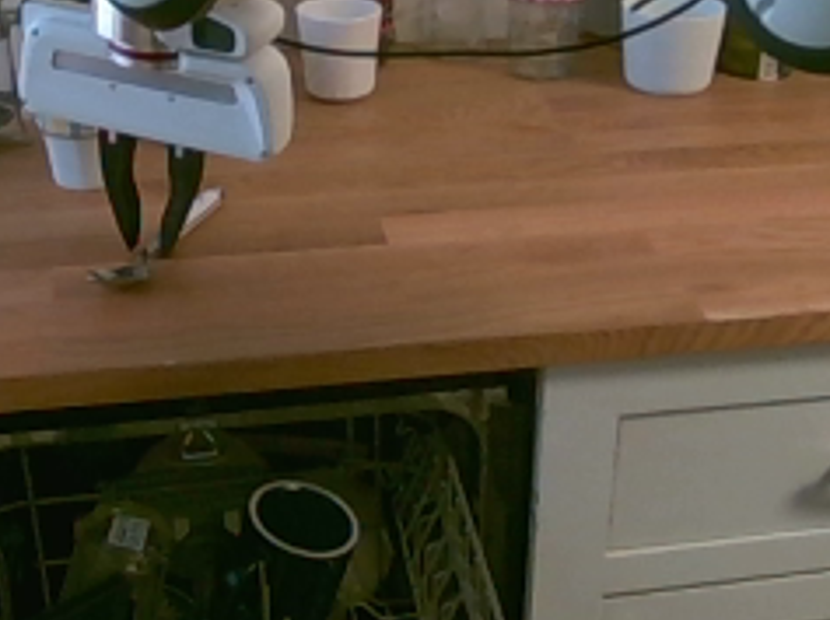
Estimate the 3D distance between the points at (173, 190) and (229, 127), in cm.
7.8
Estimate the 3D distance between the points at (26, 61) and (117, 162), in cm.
9.6
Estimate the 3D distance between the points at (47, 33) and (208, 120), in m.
0.132
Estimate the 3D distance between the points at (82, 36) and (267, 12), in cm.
13.3
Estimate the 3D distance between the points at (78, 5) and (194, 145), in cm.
12.7
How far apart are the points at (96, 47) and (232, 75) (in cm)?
10.7
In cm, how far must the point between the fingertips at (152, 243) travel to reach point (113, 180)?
5.9
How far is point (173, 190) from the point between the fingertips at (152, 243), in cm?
6.0
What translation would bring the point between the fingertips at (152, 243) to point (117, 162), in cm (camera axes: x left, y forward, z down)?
2.0, -3.4, -5.9
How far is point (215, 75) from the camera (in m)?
0.951
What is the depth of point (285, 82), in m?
0.969
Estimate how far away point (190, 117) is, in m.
0.972
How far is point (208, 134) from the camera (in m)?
0.973
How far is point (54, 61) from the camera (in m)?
0.994
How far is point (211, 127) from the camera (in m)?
0.970
